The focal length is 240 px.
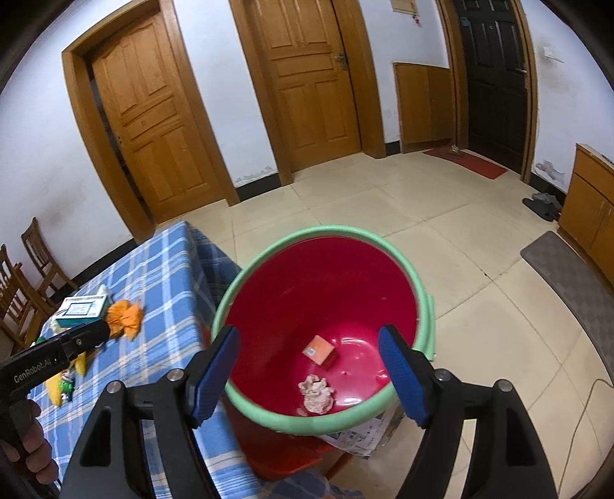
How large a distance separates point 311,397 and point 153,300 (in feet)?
0.992

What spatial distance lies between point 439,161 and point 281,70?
60.31 inches

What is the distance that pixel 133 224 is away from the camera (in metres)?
1.546

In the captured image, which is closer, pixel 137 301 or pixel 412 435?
pixel 137 301

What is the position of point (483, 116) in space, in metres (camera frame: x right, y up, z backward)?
(1.713, 1.461, -1.447)

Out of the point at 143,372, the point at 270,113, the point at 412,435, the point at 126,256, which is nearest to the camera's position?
the point at 143,372

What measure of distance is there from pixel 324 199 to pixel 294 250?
125.7cm

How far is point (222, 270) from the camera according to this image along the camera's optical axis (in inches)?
20.88

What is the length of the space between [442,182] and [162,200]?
230.5 cm

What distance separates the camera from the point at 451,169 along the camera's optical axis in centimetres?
155.9

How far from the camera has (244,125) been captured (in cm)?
140.9

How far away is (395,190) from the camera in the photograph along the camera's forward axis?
4.682 feet

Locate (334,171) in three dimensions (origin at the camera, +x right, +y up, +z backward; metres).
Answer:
(0.216, 0.779, -1.820)

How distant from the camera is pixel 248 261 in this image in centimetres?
121.0

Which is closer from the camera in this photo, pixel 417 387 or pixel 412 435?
pixel 417 387

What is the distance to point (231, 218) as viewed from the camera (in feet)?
5.224

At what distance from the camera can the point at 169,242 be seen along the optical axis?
379mm
